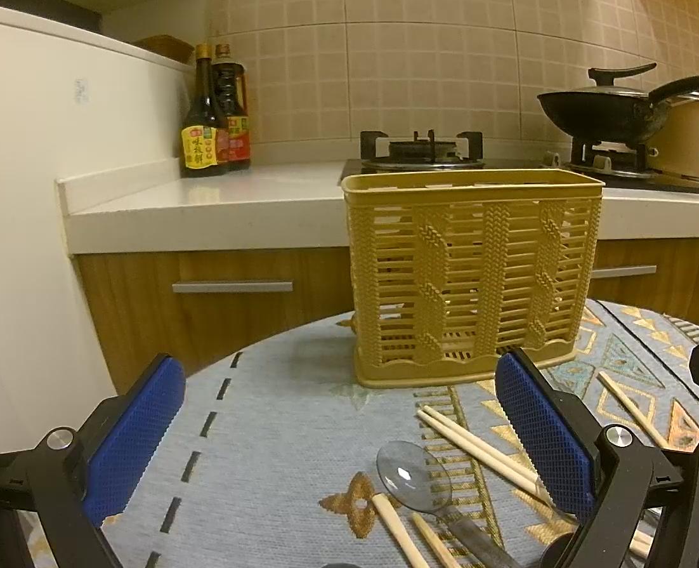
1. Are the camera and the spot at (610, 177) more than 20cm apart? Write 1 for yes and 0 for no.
1
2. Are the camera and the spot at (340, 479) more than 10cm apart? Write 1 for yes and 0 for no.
1
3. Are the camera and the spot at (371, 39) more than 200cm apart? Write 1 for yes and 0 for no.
0
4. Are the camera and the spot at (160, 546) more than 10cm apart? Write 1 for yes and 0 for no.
1
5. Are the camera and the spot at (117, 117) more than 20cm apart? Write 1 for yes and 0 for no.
1
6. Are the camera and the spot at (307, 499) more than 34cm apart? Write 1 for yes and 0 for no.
0
